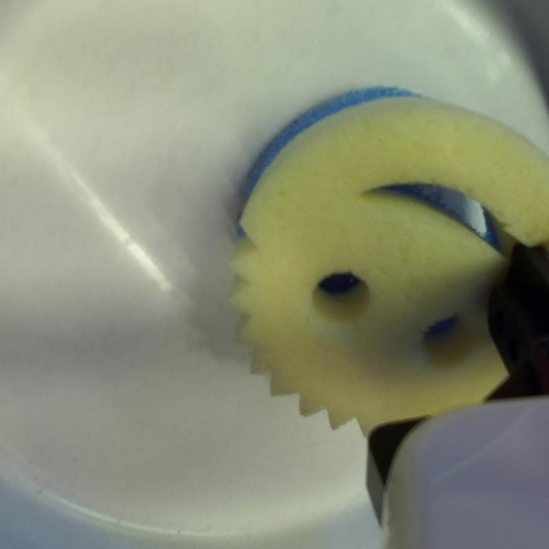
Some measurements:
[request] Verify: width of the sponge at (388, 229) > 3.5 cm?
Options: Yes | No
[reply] Yes
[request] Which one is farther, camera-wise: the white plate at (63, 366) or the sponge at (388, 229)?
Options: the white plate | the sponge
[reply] the white plate
